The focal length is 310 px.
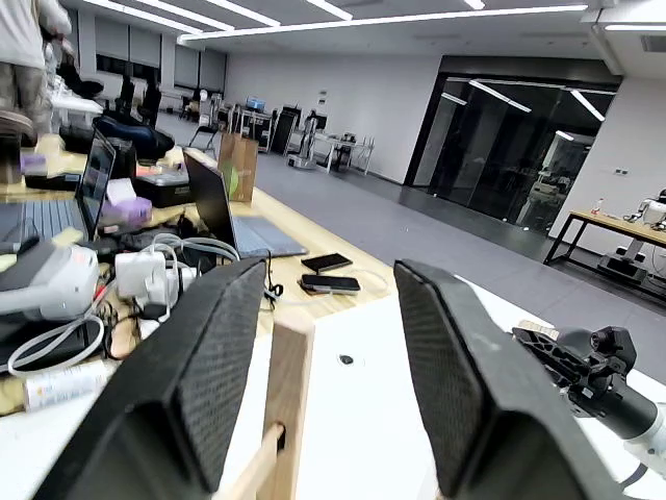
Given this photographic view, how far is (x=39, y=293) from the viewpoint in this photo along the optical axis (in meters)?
0.449

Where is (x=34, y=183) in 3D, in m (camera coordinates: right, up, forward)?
(-0.990, 0.249, 1.048)

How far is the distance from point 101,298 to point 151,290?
0.335ft

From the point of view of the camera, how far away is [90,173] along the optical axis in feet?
3.037

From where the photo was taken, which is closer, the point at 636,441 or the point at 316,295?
the point at 636,441

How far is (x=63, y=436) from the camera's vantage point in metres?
0.374

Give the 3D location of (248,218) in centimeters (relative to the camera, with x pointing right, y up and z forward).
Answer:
(-31.9, 15.6, 121.7)

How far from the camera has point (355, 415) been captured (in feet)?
1.637

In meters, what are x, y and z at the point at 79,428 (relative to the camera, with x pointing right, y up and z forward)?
(-0.036, -0.025, 0.045)

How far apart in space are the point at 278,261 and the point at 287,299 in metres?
0.202

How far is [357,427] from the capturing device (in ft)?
1.572

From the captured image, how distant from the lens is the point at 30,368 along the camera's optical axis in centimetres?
43.0

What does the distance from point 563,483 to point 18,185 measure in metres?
1.465

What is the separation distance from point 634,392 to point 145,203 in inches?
44.77

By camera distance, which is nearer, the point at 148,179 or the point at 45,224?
the point at 45,224

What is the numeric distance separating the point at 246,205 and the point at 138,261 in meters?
0.859

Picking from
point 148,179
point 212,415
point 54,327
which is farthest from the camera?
point 148,179

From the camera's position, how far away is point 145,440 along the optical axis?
50mm

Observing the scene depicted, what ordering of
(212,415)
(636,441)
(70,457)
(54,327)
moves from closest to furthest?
1. (70,457)
2. (212,415)
3. (636,441)
4. (54,327)

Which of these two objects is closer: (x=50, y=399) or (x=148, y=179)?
(x=50, y=399)

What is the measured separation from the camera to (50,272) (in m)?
0.478

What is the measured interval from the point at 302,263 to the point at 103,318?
0.512 metres

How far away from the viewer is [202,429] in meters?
0.059
